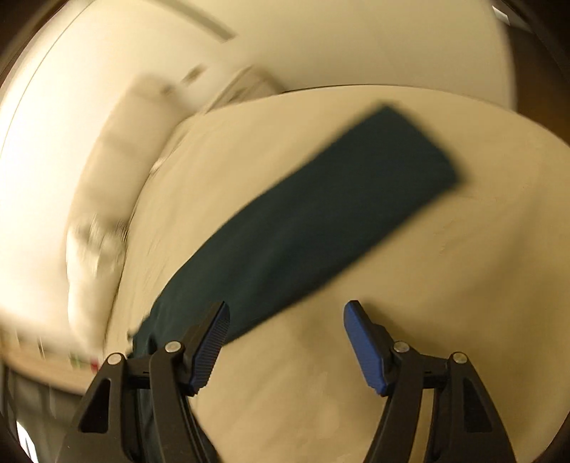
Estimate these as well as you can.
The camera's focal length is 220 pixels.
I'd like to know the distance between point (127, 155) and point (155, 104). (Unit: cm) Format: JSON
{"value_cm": 46.0}
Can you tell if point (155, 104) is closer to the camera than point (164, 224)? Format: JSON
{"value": false}
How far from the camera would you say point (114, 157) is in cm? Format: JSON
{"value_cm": 121.3}
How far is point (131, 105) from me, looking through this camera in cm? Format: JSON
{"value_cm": 112.3}
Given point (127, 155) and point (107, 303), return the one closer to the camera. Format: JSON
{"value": "point (107, 303)"}
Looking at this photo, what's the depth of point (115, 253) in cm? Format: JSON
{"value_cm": 112.3}
